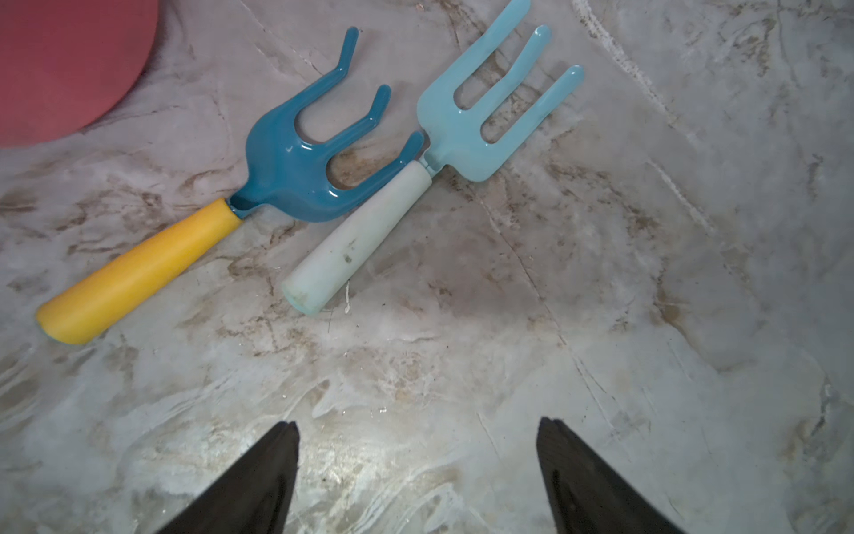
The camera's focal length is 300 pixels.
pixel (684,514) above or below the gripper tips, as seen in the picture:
below
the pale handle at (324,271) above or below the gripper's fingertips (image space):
above
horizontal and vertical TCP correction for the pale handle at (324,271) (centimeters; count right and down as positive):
[-5, -1]
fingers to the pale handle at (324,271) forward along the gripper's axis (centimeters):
8
